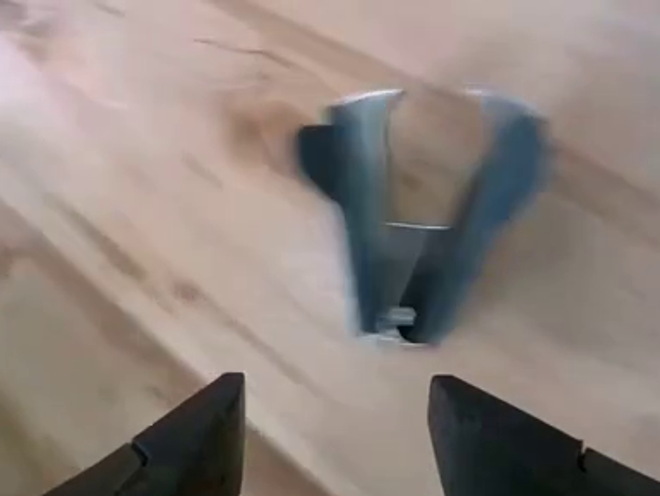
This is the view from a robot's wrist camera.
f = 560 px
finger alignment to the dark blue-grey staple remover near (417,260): right: 1 inch / up: 1 inch
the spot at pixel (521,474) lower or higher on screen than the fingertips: lower
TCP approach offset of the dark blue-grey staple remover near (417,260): 1 inch
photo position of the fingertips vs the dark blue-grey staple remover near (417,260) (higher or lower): lower
